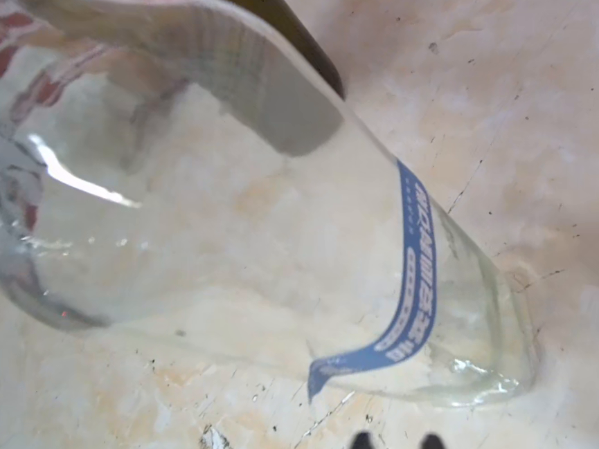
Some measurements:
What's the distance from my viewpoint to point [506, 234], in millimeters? 234 millimeters
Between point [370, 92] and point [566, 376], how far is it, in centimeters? 21.2 centimeters
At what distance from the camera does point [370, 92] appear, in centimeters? 32.5 centimeters
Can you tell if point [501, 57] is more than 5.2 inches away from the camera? yes
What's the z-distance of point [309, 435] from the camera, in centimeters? 26.3 centimeters
